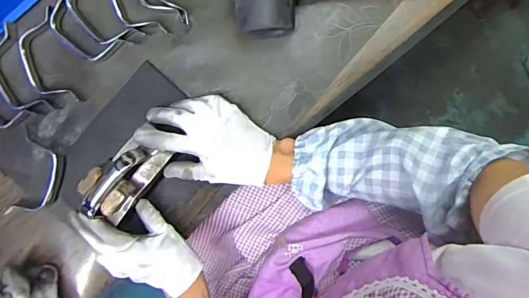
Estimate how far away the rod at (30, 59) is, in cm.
51.0
